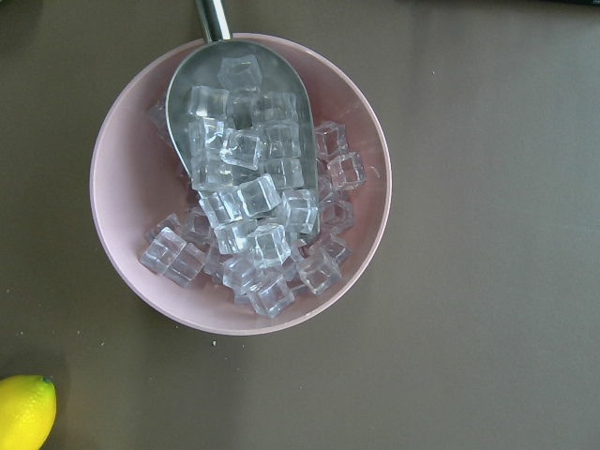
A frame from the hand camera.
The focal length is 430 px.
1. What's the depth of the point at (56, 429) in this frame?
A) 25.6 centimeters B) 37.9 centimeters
B
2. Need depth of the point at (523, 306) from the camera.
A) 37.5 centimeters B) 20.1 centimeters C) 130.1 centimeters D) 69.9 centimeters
A
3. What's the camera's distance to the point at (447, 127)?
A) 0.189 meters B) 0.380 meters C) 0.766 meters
B
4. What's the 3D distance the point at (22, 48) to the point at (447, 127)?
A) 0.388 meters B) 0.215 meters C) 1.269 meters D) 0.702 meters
A
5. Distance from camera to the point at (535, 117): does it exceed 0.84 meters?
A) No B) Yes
A
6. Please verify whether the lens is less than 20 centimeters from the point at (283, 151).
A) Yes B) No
B
